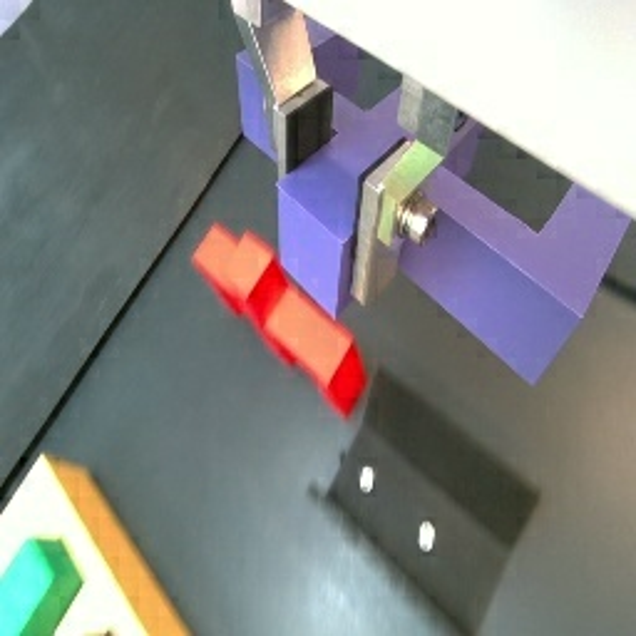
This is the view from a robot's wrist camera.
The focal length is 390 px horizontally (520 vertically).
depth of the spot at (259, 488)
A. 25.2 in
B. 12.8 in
B. 12.8 in
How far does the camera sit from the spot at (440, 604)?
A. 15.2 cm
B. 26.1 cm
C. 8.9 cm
B. 26.1 cm
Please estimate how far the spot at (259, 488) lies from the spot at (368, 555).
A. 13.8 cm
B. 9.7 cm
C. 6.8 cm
B. 9.7 cm
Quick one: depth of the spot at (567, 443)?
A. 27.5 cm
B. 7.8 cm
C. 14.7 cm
A. 27.5 cm
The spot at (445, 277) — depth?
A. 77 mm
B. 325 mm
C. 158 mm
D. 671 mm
C. 158 mm
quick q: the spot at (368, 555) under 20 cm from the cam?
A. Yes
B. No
B. No
